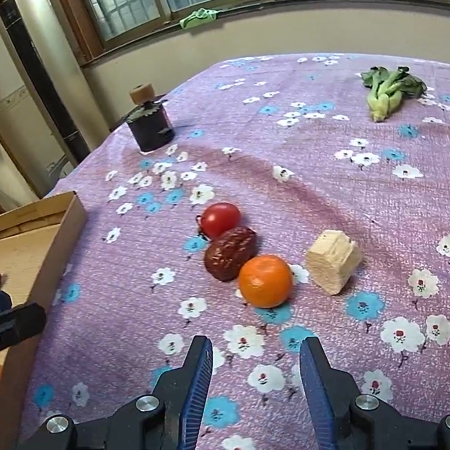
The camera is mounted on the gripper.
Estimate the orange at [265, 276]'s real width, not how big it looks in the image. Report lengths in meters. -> 0.033 m
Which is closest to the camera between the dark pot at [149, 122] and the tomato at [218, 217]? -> the tomato
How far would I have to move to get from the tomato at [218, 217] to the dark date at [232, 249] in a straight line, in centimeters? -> 3.4 cm
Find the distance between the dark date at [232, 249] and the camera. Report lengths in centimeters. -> 21.2 cm
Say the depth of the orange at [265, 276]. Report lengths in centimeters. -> 18.5 cm
